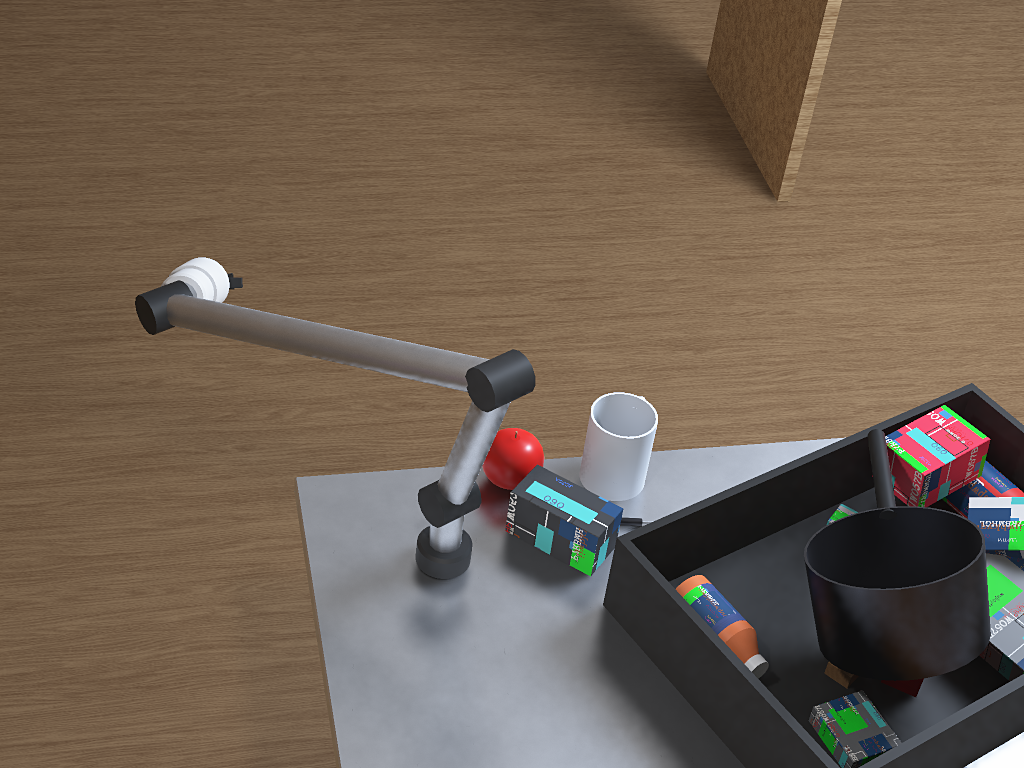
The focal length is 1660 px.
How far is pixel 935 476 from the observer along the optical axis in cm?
207.3

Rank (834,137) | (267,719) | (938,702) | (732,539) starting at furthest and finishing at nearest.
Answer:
(834,137) > (267,719) > (732,539) > (938,702)

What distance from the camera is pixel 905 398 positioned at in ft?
11.110

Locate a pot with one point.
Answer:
[898, 559]

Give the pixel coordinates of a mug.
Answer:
[616, 455]

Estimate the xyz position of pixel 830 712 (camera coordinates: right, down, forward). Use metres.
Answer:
(0.364, 0.376, 1.894)

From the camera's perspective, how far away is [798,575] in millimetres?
2089

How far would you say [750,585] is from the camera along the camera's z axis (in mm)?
2067

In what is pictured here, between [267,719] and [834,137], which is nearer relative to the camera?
[267,719]

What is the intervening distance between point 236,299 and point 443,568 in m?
1.532

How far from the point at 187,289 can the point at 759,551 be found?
79.1cm

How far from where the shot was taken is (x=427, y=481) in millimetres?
2152

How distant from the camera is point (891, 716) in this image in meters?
1.933

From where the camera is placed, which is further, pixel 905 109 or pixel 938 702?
pixel 905 109

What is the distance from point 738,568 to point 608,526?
0.615 feet

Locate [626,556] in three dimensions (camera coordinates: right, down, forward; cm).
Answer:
(13.4, 20.2, 193.8)

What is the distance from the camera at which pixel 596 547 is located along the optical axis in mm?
2020

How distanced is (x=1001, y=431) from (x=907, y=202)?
6.012ft

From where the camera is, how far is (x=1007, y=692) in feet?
5.990
